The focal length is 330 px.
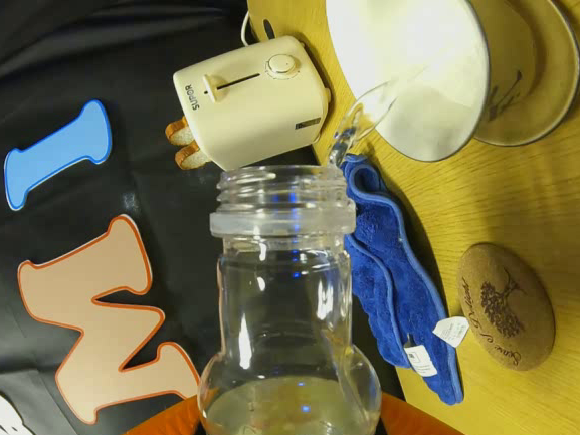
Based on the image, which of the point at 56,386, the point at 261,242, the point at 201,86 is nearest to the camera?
the point at 261,242

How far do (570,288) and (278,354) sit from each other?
0.552ft

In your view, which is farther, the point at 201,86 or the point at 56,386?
the point at 56,386

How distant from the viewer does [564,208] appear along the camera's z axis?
119 mm

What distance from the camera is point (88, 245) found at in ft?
1.456

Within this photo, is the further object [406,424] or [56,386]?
[56,386]

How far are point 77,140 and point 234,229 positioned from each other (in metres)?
0.566

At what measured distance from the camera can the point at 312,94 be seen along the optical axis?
0.306 meters

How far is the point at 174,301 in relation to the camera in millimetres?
453

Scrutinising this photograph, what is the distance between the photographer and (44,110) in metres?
0.465

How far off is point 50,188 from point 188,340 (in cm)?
38.9

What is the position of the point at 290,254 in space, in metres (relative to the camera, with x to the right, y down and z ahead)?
(0.000, 0.010, 0.078)

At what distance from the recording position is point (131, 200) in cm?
46.8

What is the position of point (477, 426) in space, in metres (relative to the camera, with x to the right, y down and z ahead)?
(0.235, 0.283, 0.264)

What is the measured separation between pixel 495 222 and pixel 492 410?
247 mm

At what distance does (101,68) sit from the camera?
470 mm

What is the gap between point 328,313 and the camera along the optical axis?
0.267 feet

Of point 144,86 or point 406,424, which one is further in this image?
point 144,86

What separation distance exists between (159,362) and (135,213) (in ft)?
0.891

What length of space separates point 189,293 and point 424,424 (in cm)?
42.8

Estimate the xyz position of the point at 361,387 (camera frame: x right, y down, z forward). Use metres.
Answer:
(0.022, 0.057, 0.082)

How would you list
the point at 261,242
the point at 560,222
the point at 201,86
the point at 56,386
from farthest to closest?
the point at 56,386 > the point at 201,86 > the point at 560,222 > the point at 261,242

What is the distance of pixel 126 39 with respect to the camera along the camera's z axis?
465mm
